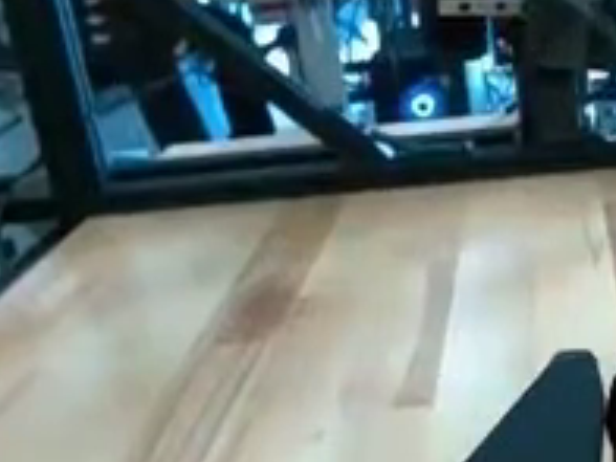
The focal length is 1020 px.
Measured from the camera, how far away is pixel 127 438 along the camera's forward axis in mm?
439

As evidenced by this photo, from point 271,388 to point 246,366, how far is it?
28 millimetres

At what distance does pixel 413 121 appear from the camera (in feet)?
2.384

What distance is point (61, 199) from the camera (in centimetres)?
70.6

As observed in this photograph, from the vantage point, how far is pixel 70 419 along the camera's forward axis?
18.26 inches

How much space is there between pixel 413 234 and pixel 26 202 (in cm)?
26.2

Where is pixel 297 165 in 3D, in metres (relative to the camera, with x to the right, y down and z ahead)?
(-0.004, -0.044, 0.698)

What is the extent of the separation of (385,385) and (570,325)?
89mm

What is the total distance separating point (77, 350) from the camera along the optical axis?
530 mm

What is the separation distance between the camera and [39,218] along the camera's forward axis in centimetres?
71.3

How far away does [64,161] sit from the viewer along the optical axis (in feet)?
2.296

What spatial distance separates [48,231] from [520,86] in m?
0.319

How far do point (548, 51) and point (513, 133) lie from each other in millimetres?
122

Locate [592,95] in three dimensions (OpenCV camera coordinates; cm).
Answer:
(17.8, -8.5, 62.0)

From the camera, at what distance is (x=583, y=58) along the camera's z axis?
54.8cm

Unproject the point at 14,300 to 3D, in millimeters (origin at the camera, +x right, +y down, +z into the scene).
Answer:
(-156, 38, 609)

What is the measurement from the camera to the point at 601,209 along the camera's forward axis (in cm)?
57.4

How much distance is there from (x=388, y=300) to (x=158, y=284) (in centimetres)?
14.2
